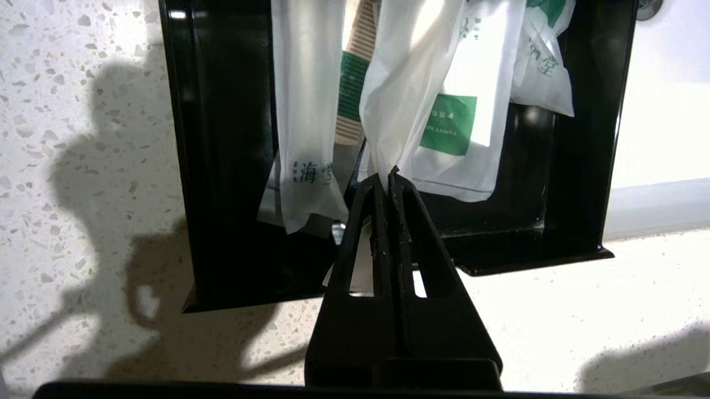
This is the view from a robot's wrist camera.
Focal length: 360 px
How far does the camera sit from the point at column 400, row 151 (mm)? Leave out the unit.

142

is the point at column 506, row 175 behind the point at column 435, row 149 depth-wise

Yep

Which one is deeper in the image, the point at column 235, row 330 or the point at column 294, row 155?

point at column 235, row 330

Find the distance between the point at column 593, row 159 and the point at column 323, row 221. (in mm) Leave out the unit.

149

